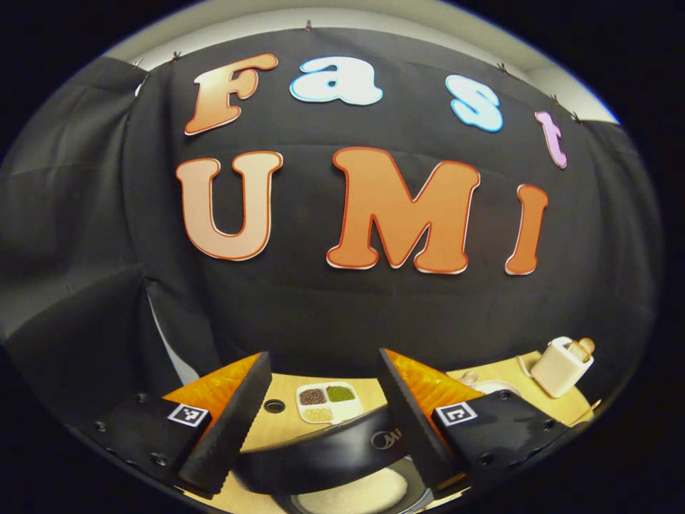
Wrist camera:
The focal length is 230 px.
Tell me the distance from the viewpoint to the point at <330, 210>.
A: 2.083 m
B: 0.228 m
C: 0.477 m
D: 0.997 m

C

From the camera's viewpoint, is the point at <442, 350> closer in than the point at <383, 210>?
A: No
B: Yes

A

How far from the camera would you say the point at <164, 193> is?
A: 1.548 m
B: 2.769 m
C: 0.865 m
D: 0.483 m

D

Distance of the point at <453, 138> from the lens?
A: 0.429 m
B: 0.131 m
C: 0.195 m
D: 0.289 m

A

